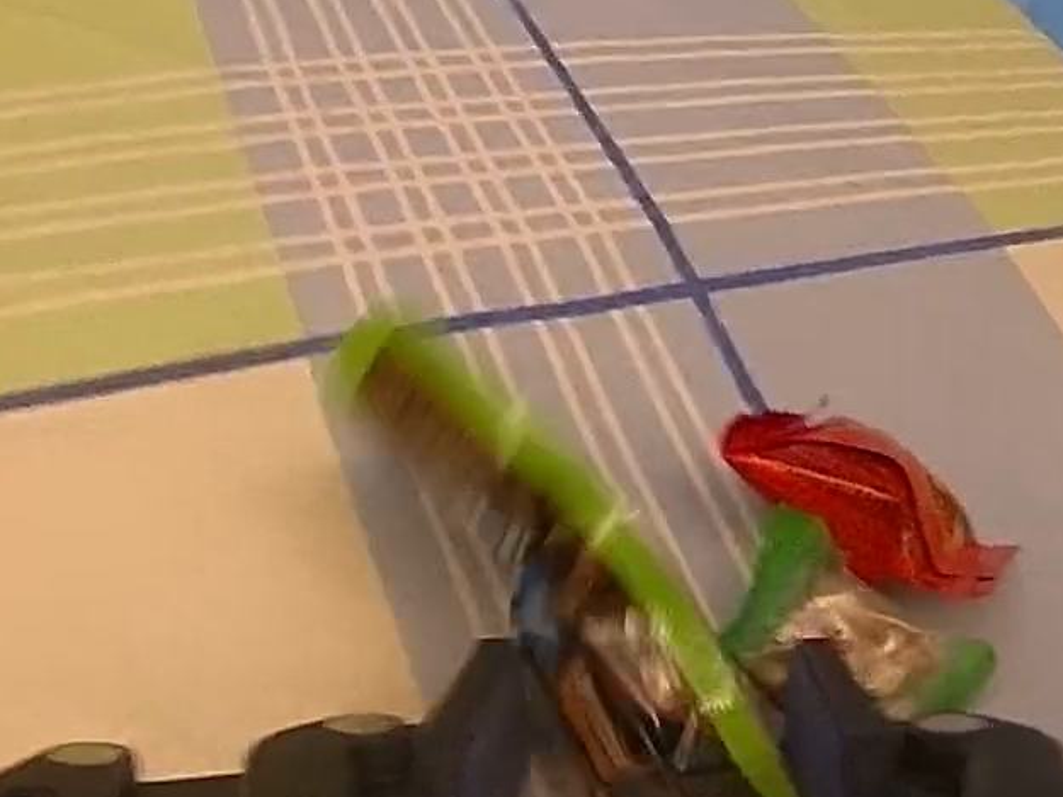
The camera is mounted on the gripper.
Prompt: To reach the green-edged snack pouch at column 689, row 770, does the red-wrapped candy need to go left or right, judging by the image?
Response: left

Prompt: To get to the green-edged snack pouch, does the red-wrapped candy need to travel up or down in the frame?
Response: down

